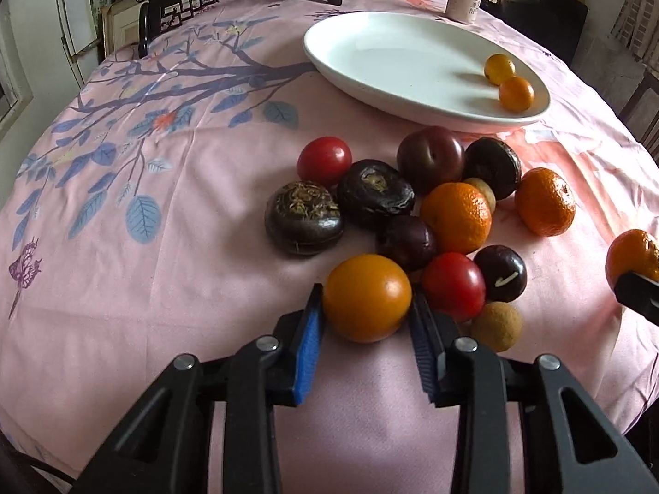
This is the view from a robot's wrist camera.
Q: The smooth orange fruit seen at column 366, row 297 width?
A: approx. 1.4 inches
